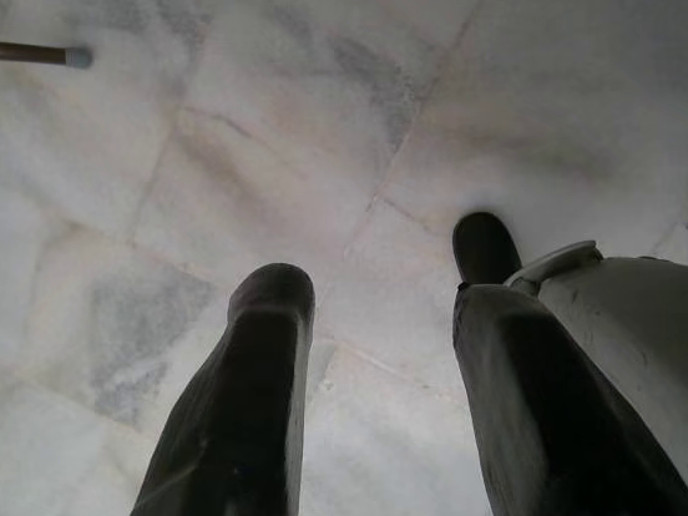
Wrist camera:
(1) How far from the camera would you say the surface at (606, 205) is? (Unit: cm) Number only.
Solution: 60.8
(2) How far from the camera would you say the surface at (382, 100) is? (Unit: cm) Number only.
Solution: 62.8
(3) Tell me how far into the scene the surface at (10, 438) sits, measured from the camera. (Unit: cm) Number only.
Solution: 80.4
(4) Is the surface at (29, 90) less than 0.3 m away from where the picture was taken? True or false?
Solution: False.
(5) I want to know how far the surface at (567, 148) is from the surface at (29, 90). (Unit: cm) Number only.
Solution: 73.4
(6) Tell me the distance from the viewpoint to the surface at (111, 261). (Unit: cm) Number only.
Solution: 72.3
